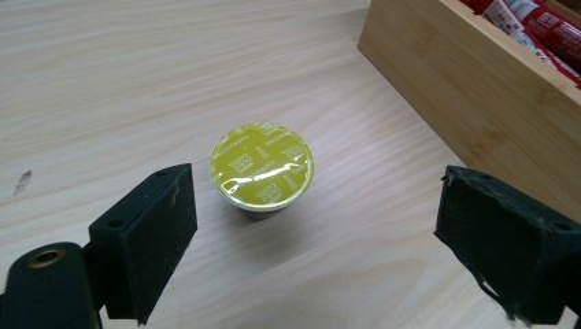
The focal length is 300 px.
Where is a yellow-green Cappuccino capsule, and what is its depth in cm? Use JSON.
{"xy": [261, 161], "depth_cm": 15.3}
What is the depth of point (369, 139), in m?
0.21
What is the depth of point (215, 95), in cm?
22.8
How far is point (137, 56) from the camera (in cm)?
24.6
